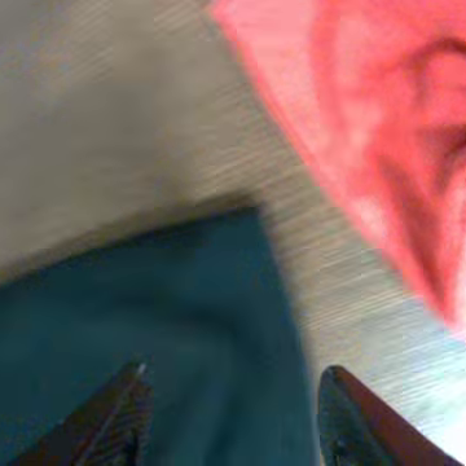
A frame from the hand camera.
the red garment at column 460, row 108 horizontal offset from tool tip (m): right by 0.072
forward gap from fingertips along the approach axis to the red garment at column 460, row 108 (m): 0.067
